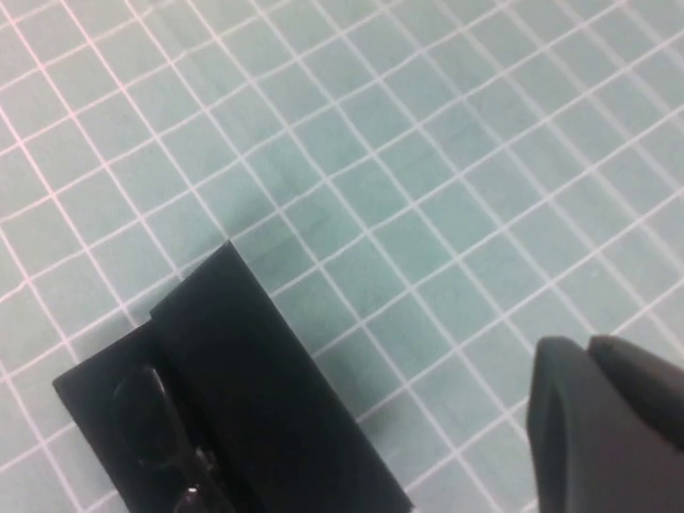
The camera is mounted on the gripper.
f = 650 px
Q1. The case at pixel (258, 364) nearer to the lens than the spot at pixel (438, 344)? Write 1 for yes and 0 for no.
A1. 1

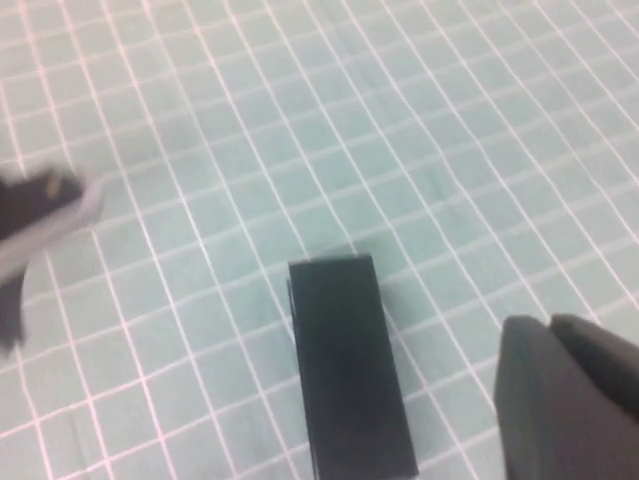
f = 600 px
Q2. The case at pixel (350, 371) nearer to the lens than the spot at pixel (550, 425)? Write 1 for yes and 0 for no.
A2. 0

